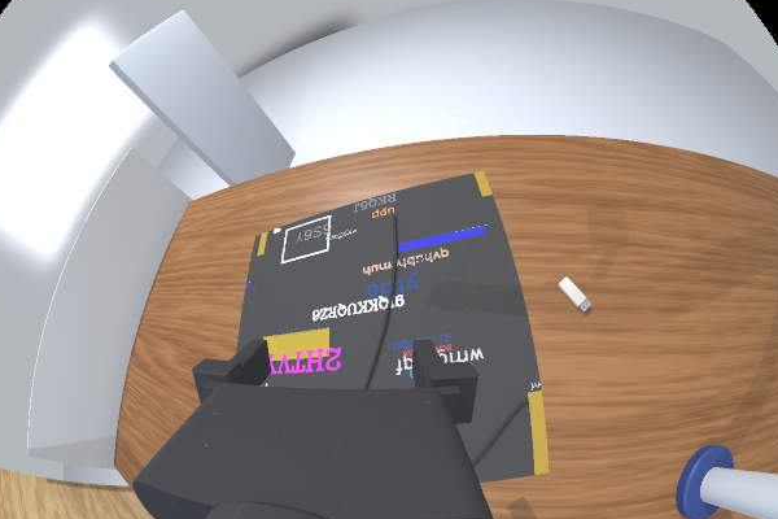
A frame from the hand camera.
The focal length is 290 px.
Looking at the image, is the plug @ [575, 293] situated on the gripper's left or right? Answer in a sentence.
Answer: To grasp the plug @ [575, 293], the jaws have to slide right.
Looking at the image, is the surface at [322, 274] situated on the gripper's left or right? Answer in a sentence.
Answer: To grasp the surface at [322, 274], the jaws have to slide left.
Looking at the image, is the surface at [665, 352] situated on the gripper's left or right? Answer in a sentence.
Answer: To grasp the surface at [665, 352], the jaws have to slide right.
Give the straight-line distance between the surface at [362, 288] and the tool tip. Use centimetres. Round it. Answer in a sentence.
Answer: The Euclidean distance from the gripper fingertips to the surface at [362, 288] is 22 centimetres.
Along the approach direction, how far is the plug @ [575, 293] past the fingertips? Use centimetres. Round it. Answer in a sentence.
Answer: In the pointing direction, the distance still to close between the jaws and the plug @ [575, 293] is 11 centimetres.
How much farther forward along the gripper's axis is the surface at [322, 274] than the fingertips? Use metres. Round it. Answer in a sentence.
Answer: Counting only the direction the gripper points, the surface at [322, 274] is ahead of the jaw tips by 0.26 metres.
